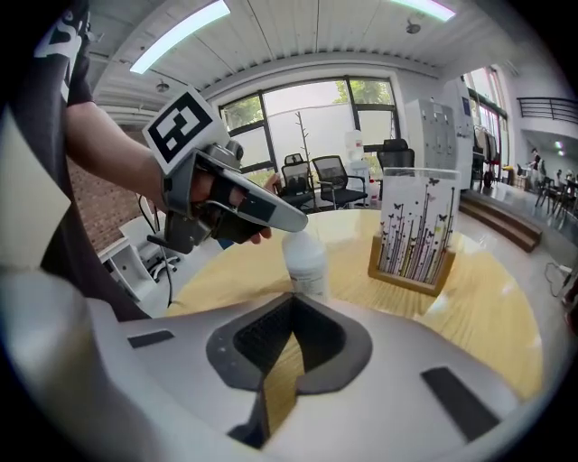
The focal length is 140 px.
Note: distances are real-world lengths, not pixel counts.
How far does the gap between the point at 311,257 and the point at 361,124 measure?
10.388 feet

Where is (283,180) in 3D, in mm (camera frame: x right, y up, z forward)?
(-189, 850, 2441)

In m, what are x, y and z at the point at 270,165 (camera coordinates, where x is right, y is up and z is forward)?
(-0.472, 1.264, 2.648)

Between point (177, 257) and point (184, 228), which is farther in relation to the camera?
point (177, 257)

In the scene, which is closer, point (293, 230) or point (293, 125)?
point (293, 230)

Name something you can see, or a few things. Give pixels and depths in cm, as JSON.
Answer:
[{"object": "small white cotton swab container", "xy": [305, 260], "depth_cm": 12.5}]

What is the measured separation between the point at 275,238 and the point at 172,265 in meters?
2.151

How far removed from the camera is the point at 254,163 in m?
2.679

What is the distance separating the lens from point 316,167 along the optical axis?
1.834 m

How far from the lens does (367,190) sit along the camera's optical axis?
207.2 cm

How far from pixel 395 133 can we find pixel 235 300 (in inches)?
139.43

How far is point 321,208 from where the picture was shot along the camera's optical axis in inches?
100.81

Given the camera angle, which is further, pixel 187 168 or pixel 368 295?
pixel 368 295

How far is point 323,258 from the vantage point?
131mm

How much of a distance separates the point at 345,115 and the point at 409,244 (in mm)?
3031

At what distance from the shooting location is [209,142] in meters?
0.102

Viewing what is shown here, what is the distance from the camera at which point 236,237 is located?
0.174 metres

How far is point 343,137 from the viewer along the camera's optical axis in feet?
7.471
